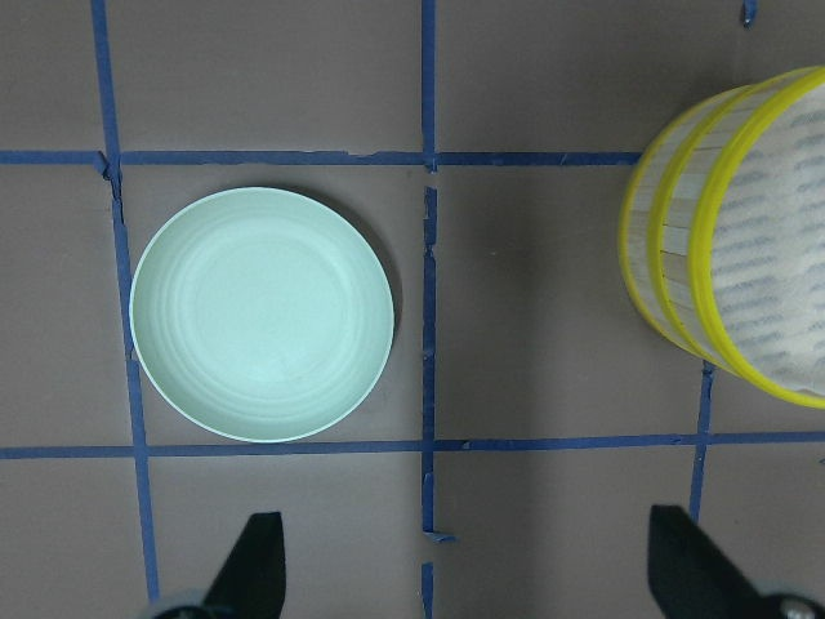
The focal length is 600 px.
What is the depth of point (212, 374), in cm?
48.7
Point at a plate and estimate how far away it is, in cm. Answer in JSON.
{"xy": [262, 299], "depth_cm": 48.0}
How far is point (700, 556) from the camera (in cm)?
12.2
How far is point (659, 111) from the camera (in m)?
0.471
